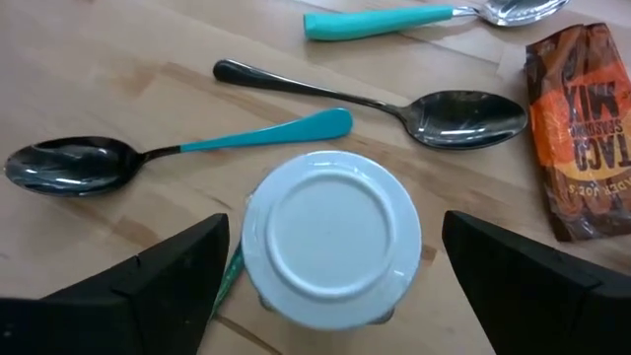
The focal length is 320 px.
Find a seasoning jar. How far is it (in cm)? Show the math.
Position in the image: (330, 237)
Edges: (241, 239), (421, 239)
Span in the image = 421 - 241 = 180 px
Actual span ≈ 4.3 cm
Distance = focal length × actual span / span in the image = 320 × 4.3 / 180 = 7.6 cm
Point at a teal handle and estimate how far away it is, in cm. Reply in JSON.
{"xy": [308, 126], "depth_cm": 21.0}
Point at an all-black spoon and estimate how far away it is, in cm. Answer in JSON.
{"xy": [463, 119], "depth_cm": 18.4}
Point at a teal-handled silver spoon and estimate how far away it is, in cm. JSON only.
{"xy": [414, 18], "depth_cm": 23.2}
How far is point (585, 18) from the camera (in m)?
0.242
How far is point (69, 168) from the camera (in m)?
0.184
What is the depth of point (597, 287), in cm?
6.2
